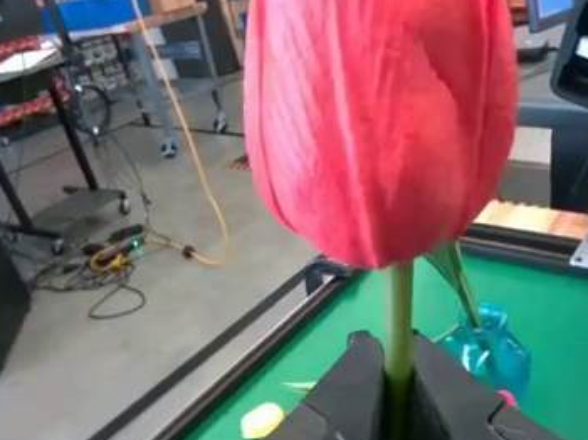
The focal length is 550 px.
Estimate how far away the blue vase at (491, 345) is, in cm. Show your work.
True size ~ 8.9 cm
Endpoints: (461, 316), (528, 382)
Size in the image = sqrt((528 - 461)**2 + (382 - 316)**2) = 94 px
Depth = focal length * true size / size in the image = 550 * 8.9 / 94 = 52.1 cm
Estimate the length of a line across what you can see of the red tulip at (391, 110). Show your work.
True size ~ 4.1 cm
Endpoints: (246, 110), (514, 110)
Size in the image = 514 - 246 = 268 px
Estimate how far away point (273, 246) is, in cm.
277.8
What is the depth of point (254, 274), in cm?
255.9
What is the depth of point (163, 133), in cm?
450.1
